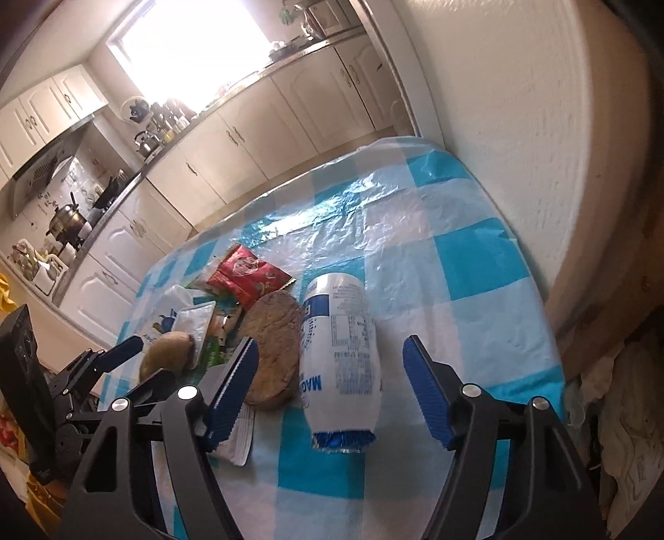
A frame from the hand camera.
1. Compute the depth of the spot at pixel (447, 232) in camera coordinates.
7 in
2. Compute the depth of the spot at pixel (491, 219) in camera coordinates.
6 in
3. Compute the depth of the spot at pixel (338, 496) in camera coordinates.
4 in
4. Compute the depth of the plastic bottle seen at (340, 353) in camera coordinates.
4 in
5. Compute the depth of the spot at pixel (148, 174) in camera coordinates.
59 in
